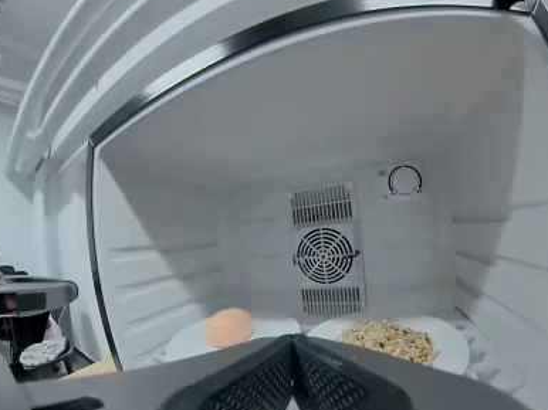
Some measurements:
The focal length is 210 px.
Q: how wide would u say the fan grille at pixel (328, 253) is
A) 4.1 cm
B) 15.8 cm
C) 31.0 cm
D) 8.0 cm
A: D
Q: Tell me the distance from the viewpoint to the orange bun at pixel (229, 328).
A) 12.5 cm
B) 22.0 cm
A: B
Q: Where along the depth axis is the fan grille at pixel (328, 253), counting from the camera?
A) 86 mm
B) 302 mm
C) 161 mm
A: B
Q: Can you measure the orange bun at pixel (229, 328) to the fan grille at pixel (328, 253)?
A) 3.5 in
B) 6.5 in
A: B
